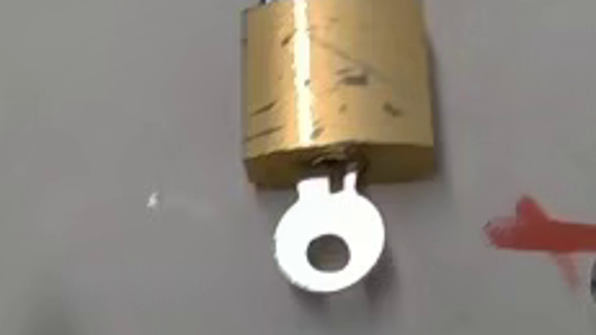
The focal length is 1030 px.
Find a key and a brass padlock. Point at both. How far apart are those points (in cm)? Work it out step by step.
Key: at (331, 235), depth ≈ 12.3 cm
Brass padlock: at (341, 83), depth ≈ 12.2 cm
Offset across the image ≈ 1.8 cm
Depth offset = 12.3 - 12.2 = 0.1 cm
Total distance = √(offset across the image² + depth offset²) = √(1.8² + 0.1²) = 1.8 cm
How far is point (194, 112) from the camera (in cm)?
14.2
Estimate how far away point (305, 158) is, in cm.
12.4
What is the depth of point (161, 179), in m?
0.139
